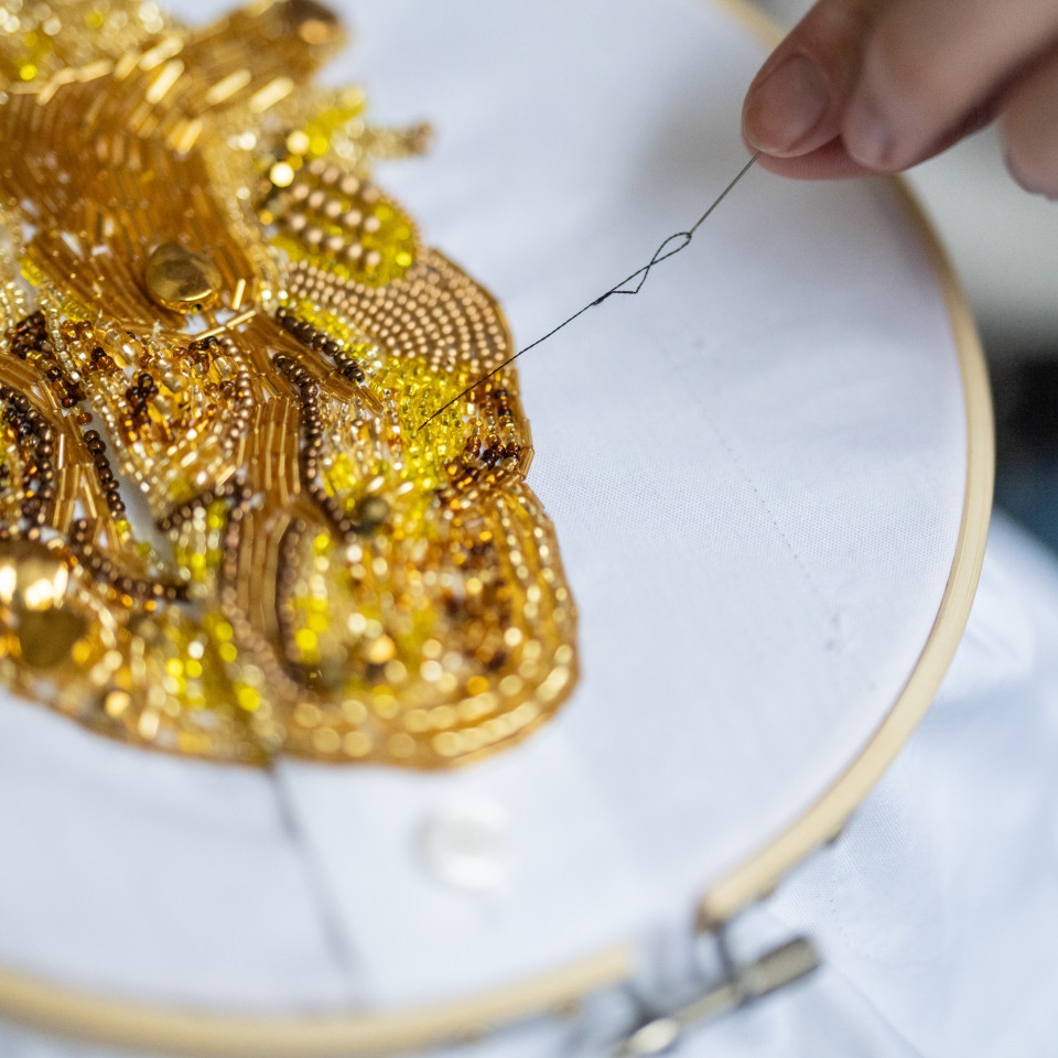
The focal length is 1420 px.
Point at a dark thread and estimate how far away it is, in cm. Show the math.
Position in the image: (611, 293)
Opposite edges: (417, 430), (756, 161)
Apparent span = √((756 − 417)² + (430 − 161)²) = 433 px
Physical span ≈ 5.2 cm
Distance = focal length × physical span / apparent span = 1420 × 5.2 / 433 = 17.1 cm
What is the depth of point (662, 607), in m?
0.148
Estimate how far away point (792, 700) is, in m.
0.143
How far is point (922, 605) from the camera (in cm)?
14.9
